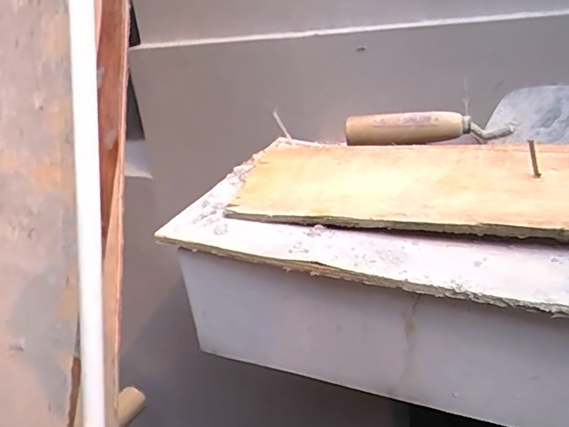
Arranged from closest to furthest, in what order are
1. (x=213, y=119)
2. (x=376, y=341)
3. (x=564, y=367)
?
(x=564, y=367), (x=376, y=341), (x=213, y=119)

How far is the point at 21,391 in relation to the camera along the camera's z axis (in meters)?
0.707

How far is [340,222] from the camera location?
0.464m

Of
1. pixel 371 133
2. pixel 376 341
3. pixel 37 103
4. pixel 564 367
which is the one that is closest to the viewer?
pixel 564 367

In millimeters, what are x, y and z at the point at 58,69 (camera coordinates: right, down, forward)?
(-254, -163, 600)

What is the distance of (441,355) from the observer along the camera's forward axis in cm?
40.9

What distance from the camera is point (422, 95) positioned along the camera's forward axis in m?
0.638

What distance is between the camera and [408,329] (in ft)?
1.355

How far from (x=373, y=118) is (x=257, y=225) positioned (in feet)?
0.567

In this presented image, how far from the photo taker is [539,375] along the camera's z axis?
37.3 cm

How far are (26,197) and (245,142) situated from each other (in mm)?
315

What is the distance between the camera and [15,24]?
630 mm

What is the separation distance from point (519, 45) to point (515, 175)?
0.273m

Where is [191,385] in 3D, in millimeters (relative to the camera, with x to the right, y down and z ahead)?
(-184, 342, 1045)

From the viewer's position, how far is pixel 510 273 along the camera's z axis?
0.370m

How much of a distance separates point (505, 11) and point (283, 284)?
0.370m

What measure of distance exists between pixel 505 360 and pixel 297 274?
0.580 feet

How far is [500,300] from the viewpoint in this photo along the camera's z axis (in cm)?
35.4

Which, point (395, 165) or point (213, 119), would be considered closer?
point (395, 165)

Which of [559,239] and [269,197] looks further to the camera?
[269,197]

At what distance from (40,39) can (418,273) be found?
0.501 m

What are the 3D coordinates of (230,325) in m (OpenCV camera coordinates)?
(-0.053, 0.111, 0.518)

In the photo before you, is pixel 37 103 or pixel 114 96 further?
pixel 37 103
